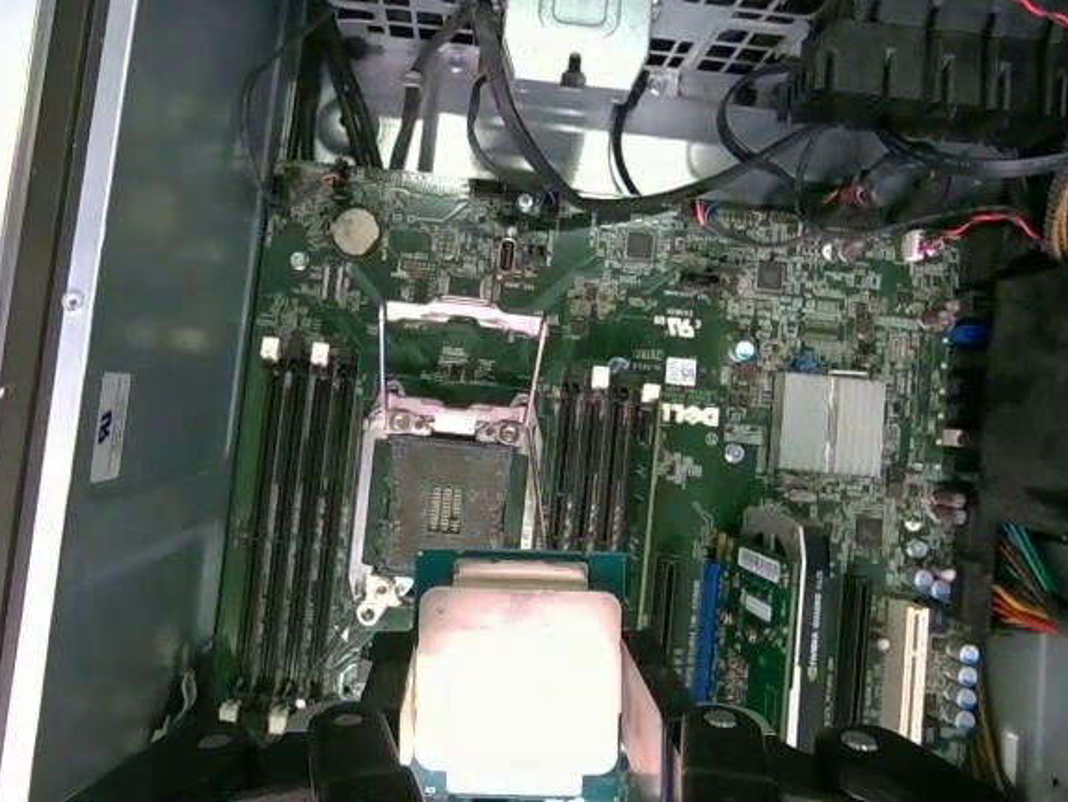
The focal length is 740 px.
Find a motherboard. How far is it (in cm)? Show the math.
Position in the image: (477, 374)
Edge pixels: (237, 443), (952, 476)
Size in the image = √((952 - 237)² + (476 - 443)²) = 716 px
Actual size ≈ 30.8 cm
Distance from the camera = focal length × actual size / size in the image = 740 × 30.8 / 716 = 31.8 cm
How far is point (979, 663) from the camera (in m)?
0.307
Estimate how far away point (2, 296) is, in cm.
33.8
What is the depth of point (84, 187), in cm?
16.8
